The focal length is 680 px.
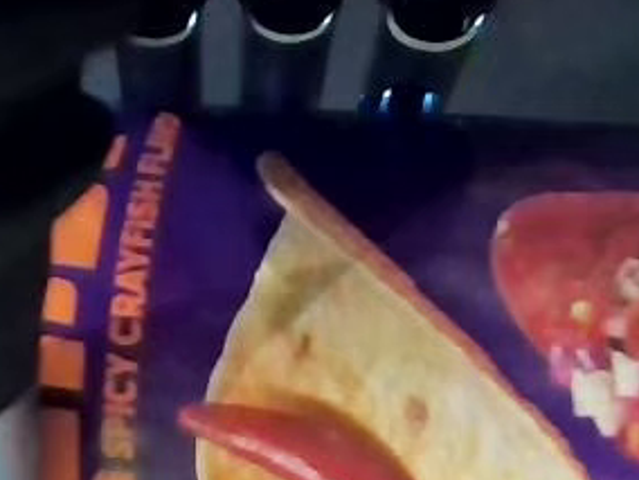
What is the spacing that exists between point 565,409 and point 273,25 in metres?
0.071

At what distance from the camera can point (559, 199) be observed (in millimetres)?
92

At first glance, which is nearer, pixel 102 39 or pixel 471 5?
pixel 102 39

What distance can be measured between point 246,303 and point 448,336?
24 millimetres

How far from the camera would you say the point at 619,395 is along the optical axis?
0.282 feet

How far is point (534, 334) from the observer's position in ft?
0.283

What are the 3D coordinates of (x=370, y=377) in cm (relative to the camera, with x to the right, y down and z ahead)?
(0.6, 1.6, 8.3)

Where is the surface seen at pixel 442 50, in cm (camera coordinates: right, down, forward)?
(1.8, -3.0, 11.9)

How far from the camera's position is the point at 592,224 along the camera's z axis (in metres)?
0.090

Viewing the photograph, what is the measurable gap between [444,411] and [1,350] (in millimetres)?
52

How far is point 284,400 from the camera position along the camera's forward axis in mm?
81

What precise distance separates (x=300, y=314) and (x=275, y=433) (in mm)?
15

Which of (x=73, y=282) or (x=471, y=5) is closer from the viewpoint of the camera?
(x=73, y=282)

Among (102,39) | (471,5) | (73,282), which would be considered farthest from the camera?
(471,5)

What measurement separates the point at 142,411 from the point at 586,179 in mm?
61

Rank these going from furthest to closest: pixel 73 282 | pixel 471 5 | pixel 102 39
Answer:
pixel 471 5 > pixel 73 282 > pixel 102 39

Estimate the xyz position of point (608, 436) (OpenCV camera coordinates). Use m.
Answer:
(0.032, 0.023, 0.086)

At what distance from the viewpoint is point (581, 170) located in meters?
0.095

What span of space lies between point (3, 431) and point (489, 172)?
6.6 centimetres

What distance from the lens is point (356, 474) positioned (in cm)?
8.1

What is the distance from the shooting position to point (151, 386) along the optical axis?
0.079m

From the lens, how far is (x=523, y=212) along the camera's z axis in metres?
0.090
